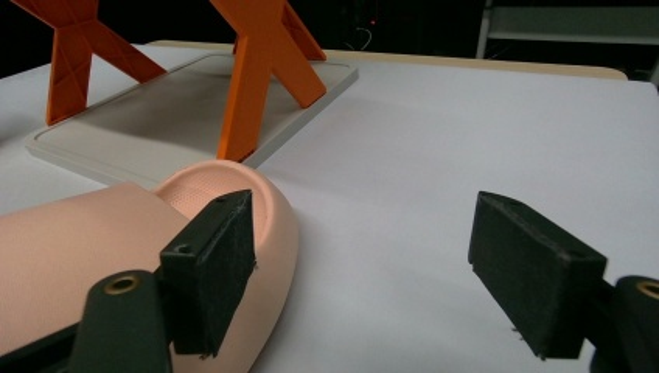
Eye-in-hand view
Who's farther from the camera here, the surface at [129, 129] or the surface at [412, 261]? The surface at [129, 129].
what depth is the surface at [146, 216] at 5.2in.
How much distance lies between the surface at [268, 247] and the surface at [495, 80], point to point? 11.9in.
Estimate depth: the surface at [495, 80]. 13.3in.
